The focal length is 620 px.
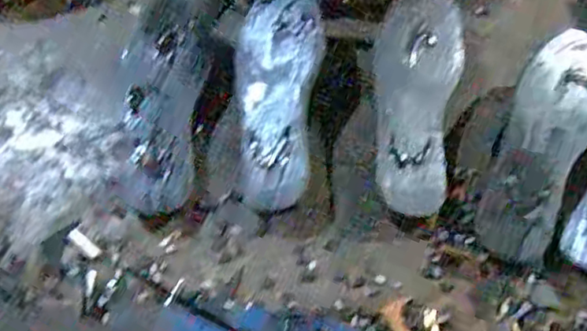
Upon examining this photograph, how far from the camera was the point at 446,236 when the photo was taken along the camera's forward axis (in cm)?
60.0

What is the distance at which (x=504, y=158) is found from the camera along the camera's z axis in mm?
613

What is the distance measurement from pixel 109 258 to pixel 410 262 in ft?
0.96

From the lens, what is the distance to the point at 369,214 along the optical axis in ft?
2.00

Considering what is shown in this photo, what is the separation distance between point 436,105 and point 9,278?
1.512ft

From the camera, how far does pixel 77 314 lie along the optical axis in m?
0.57

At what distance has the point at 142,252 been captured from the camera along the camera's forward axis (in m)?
0.61

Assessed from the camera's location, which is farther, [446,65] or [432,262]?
[446,65]

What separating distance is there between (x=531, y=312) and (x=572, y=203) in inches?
4.39

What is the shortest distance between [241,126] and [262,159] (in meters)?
0.04

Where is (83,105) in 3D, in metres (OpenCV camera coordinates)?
(-0.242, -0.069, 0.707)

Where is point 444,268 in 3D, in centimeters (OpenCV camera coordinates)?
(14.3, 9.7, 58.8)

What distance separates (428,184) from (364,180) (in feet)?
0.21

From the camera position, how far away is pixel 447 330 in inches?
21.86

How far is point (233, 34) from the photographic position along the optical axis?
0.69 m

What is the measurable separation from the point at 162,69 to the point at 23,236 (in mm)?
228

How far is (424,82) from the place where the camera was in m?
0.66

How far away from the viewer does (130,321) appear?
0.57 meters

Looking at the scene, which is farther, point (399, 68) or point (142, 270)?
point (399, 68)

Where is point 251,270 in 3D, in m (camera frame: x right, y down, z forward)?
(-0.040, 0.101, 0.597)
